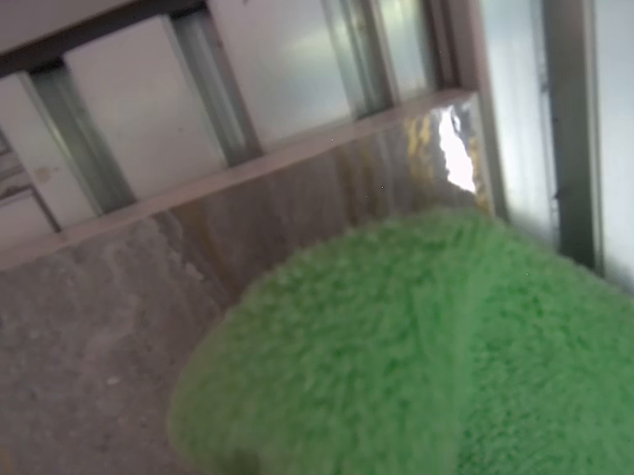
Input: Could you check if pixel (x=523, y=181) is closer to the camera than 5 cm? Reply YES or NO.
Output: NO.
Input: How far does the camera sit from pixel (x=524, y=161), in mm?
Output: 94
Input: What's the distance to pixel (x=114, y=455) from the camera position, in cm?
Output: 11.7
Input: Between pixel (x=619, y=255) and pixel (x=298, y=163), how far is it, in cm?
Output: 8.0
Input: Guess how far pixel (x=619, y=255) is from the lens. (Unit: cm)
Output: 9.8
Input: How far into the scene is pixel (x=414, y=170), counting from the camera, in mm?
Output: 97
